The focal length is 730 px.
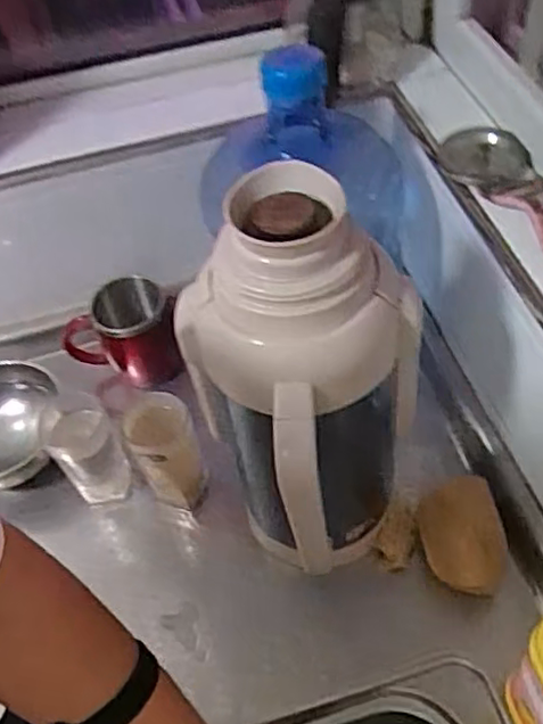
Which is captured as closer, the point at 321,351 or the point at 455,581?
the point at 321,351

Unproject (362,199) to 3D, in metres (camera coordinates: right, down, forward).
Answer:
(0.088, -0.156, 0.697)

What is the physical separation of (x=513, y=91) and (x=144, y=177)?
384 mm

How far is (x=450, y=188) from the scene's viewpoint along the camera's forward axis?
0.708 metres

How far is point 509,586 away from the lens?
0.701 meters

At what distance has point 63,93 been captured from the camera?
866 mm

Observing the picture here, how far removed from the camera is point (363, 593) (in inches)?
28.13

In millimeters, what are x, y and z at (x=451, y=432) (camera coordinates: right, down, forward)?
(197, 76, 794)

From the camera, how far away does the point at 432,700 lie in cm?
64.4

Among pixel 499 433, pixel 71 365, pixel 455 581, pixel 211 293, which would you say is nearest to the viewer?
pixel 211 293

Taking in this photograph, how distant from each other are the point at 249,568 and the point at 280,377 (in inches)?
12.35

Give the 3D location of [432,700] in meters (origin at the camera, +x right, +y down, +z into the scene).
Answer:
(0.142, 0.299, 0.644)

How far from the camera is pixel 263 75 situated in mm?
650

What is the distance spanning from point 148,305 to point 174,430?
0.662ft

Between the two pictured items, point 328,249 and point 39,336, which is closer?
point 328,249

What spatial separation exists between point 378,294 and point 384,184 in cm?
24.6

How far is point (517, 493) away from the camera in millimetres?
730

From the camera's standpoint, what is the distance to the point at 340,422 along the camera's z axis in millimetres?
761

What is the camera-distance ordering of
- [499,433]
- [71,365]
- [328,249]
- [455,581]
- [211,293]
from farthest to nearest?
[71,365]
[499,433]
[455,581]
[211,293]
[328,249]

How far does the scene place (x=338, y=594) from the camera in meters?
0.718

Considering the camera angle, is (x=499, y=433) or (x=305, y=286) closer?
(x=305, y=286)

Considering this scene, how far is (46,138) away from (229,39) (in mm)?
247

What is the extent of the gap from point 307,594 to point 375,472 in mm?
139
